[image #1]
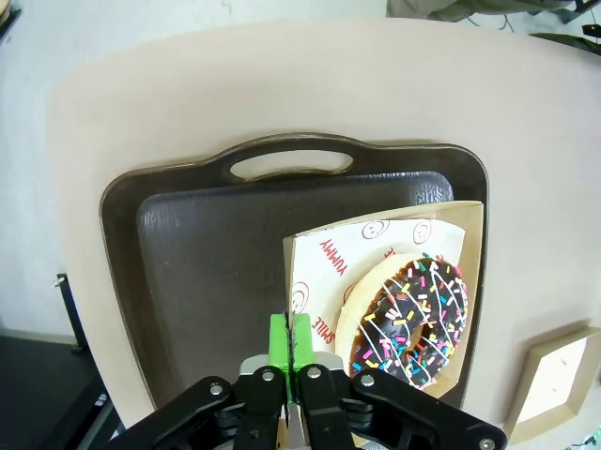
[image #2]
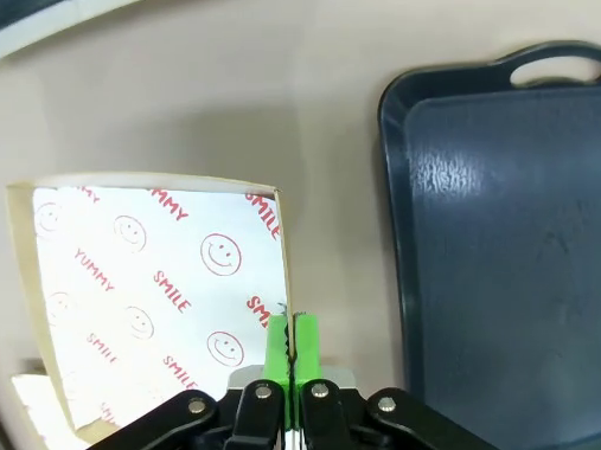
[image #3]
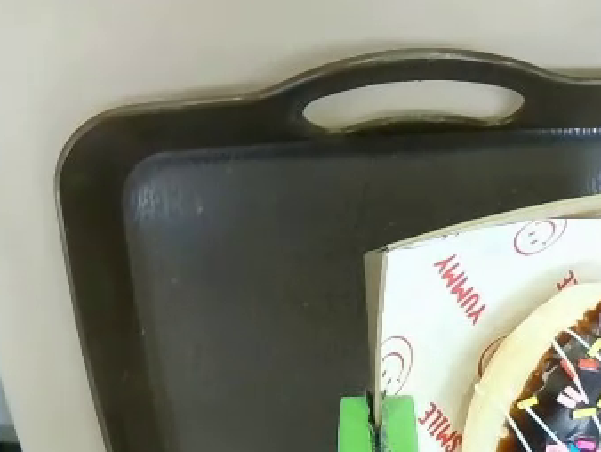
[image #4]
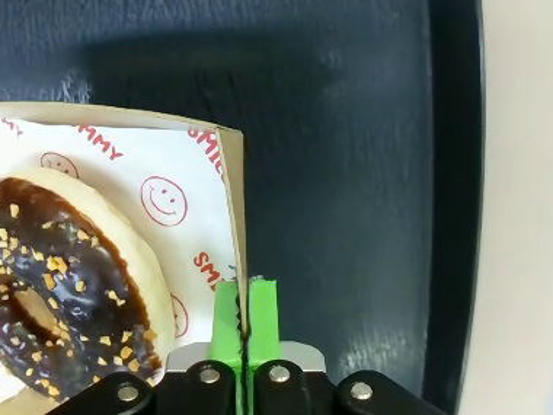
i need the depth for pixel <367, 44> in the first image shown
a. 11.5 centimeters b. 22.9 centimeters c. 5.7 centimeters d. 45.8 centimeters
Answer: b.
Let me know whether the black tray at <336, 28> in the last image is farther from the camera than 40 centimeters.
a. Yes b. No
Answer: b.
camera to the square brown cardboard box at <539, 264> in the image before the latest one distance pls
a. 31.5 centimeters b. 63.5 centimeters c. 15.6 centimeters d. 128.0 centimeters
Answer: c.
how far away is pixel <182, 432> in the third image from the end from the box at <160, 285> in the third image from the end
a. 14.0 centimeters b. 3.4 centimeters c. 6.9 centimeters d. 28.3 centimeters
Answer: c.
